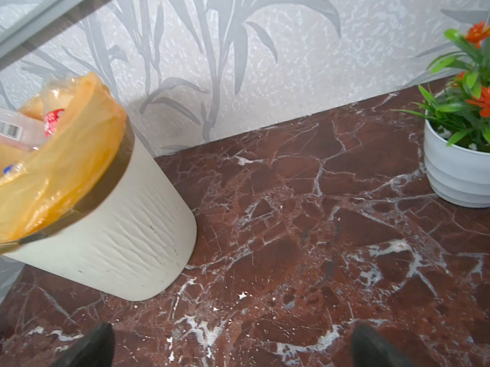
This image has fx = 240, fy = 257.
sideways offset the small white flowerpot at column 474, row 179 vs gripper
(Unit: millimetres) Roughly 281 millimetres to the right.
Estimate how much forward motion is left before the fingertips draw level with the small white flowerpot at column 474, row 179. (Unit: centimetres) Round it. Something like 20 centimetres.
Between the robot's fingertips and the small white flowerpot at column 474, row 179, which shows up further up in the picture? In the picture, the small white flowerpot at column 474, row 179 appears further up.
